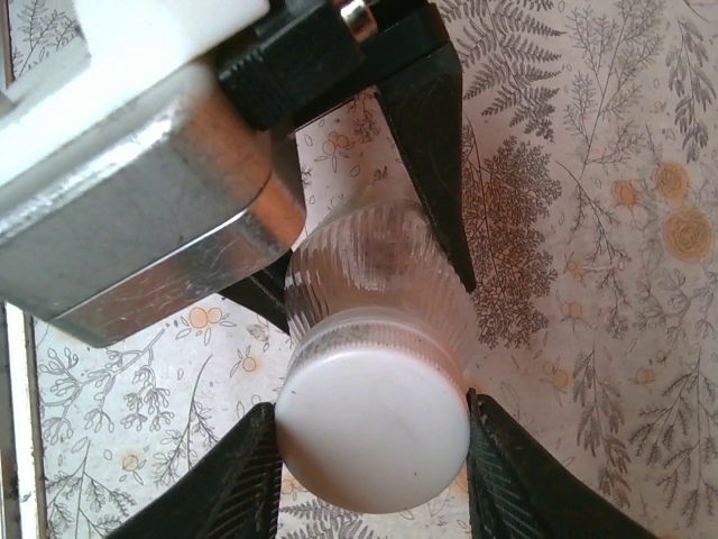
grip width for the white cap (centimeters): 3.7
